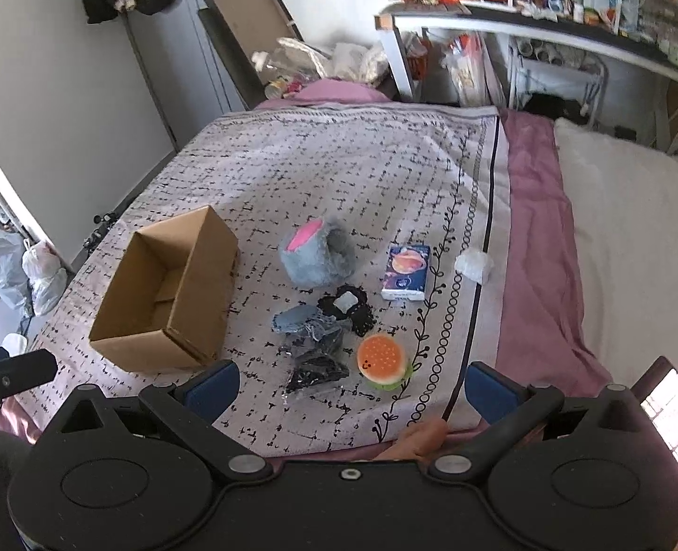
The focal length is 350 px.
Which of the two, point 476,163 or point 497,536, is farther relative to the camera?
point 476,163

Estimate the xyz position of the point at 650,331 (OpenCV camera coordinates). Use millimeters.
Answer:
(396, 70, 310)

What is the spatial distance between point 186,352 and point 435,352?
268 millimetres

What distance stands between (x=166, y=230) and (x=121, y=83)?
1.50 meters

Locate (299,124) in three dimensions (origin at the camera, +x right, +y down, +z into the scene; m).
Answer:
(-0.091, -0.345, 0.751)

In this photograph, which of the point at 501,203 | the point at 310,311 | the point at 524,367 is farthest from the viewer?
the point at 501,203

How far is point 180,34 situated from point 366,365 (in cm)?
165.8

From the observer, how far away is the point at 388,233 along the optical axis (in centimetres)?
48.3

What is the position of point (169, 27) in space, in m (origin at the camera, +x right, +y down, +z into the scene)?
(-0.800, -1.150, 1.183)

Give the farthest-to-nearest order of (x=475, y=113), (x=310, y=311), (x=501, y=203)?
(x=475, y=113) > (x=501, y=203) > (x=310, y=311)

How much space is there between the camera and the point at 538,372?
29.9cm

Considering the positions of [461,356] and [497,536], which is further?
[461,356]

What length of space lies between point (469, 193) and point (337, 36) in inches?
37.85

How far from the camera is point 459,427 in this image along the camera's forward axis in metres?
0.30

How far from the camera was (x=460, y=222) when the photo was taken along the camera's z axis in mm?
472

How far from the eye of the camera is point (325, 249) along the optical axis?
0.40 m

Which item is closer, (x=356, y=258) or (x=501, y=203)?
(x=356, y=258)

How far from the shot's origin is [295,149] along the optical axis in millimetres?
690

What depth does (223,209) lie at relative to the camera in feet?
1.96

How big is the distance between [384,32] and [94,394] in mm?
834

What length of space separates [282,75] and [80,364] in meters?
0.99

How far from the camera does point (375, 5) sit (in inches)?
36.53

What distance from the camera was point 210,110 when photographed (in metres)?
1.53
